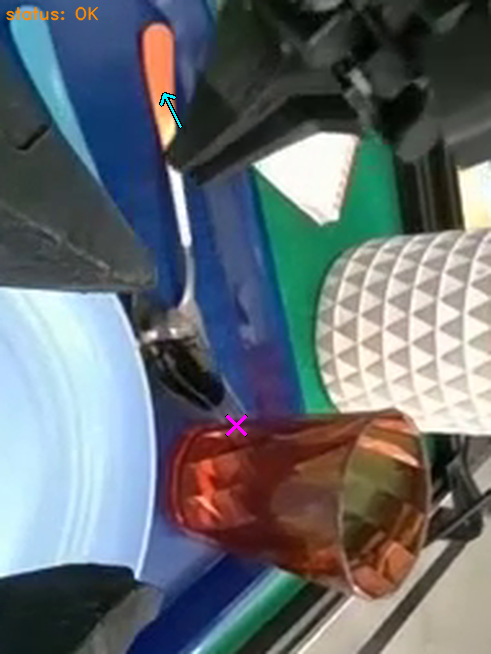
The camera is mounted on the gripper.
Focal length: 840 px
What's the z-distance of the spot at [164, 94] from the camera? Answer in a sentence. The depth of the spot at [164, 94] is 438 mm.
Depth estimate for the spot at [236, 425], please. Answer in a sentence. The image puts the spot at [236, 425] at a depth of 426 mm.
